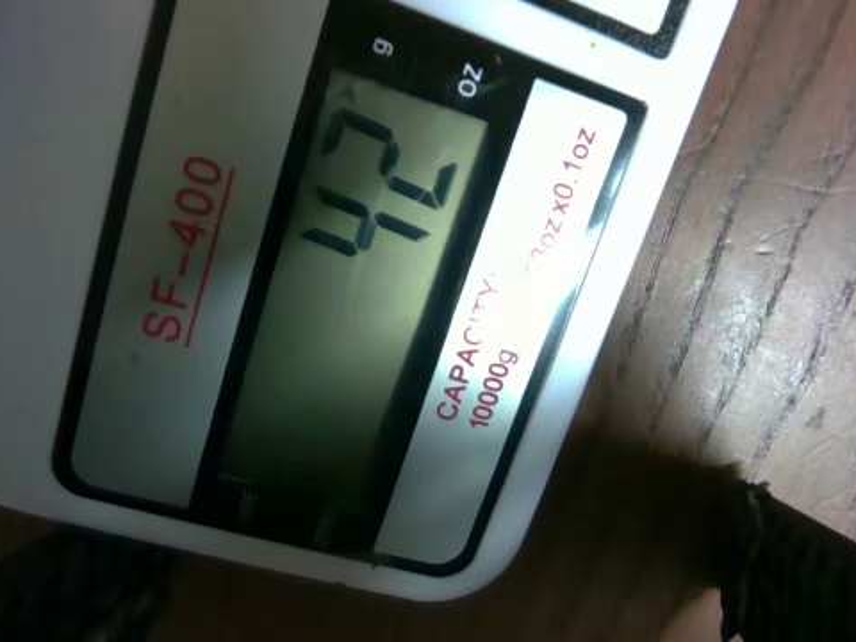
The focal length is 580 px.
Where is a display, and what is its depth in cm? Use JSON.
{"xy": [396, 145], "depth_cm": 7.0}
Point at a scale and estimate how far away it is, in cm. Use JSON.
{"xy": [261, 220], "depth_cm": 7.0}
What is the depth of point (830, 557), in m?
0.073
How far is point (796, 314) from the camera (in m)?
0.090
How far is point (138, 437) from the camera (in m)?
0.074
